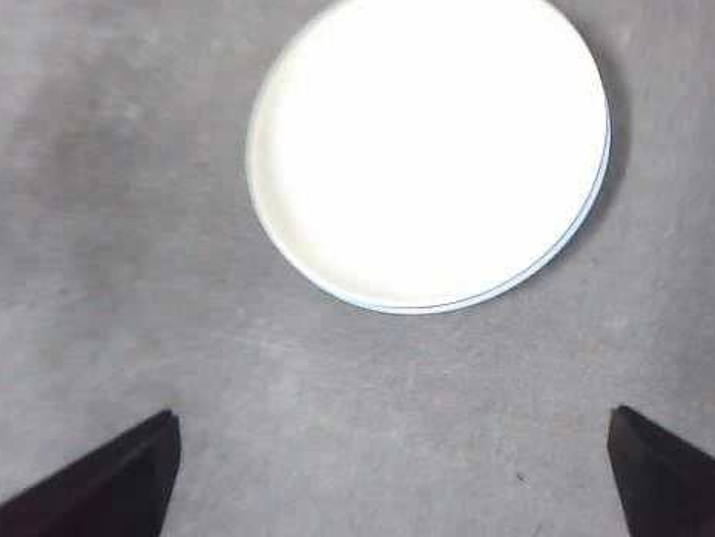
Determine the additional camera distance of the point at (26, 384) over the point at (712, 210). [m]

0.103 metres

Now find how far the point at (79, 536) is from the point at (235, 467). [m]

0.304 metres

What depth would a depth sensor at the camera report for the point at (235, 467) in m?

0.385 metres

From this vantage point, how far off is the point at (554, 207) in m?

0.365 metres

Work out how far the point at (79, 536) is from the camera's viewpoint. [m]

0.092 metres

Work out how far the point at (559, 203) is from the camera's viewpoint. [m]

0.364 metres

